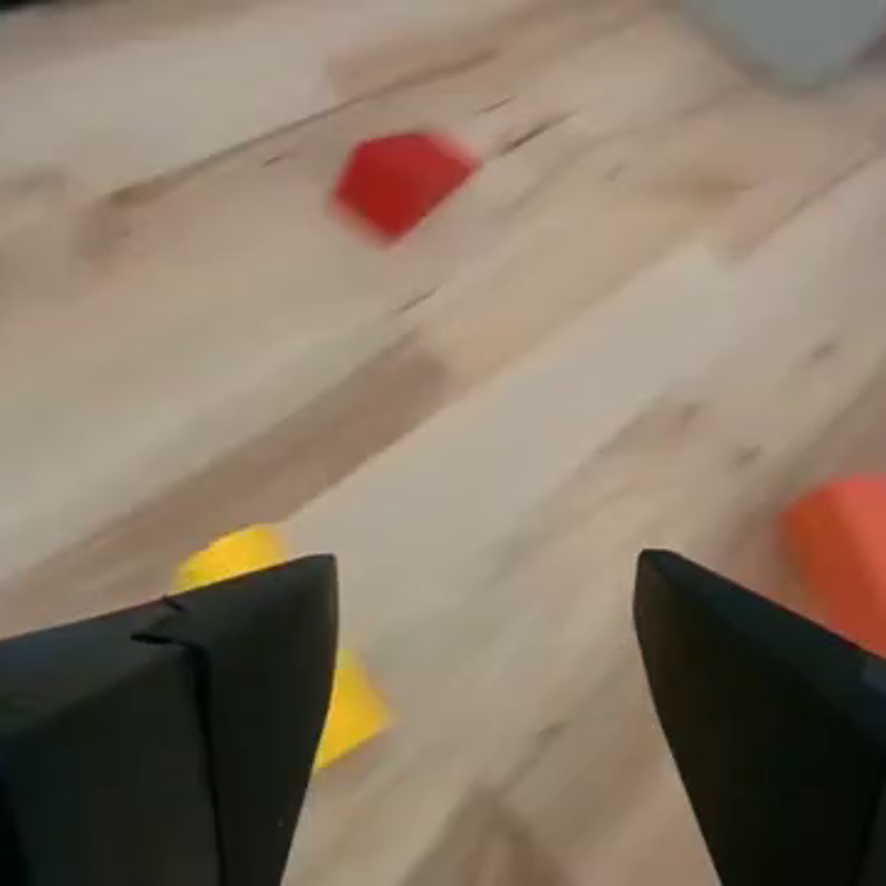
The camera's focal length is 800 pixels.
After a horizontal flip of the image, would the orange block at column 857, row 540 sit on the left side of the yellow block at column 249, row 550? yes
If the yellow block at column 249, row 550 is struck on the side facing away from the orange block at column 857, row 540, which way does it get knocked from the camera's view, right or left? right
